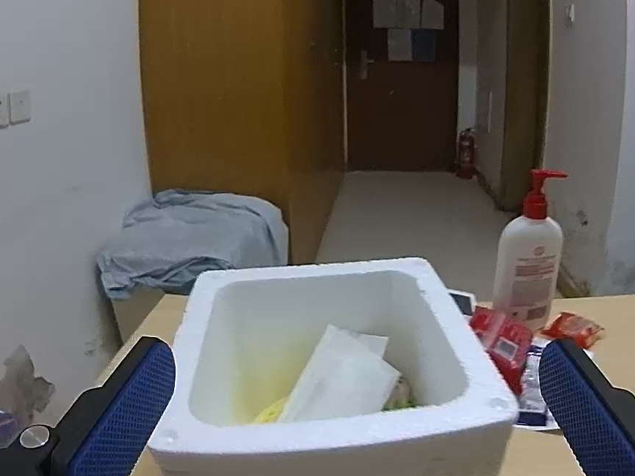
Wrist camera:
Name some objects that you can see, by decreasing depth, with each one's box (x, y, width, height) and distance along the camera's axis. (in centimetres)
1. red fire extinguisher: [456, 128, 20, 52], 404.1 cm
2. grey cloth: [98, 189, 190, 111], 140.6 cm
3. white pump bottle: [492, 169, 75, 161], 47.3 cm
4. red snack packet: [542, 311, 62, 39], 46.0 cm
5. red snack packet: [469, 306, 64, 91], 42.4 cm

